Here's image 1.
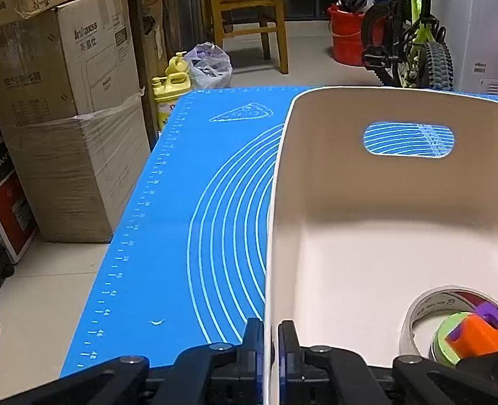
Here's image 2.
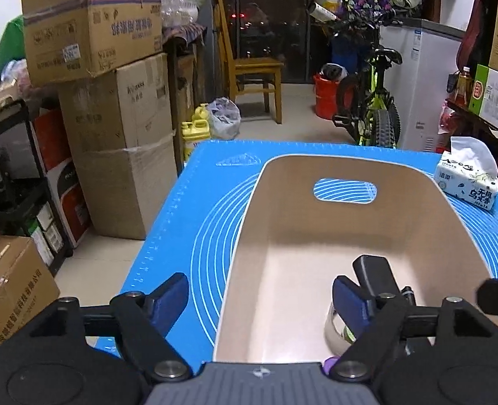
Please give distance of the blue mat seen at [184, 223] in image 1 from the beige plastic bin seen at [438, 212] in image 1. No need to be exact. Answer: I'd say 9 inches.
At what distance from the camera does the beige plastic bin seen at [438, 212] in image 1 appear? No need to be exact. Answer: The depth is 13 inches.
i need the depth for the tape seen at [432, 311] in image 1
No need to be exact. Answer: I'd say 10 inches.
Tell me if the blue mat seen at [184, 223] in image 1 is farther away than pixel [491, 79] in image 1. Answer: no
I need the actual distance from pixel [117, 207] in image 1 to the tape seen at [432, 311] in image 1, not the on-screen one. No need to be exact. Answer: approx 36 inches
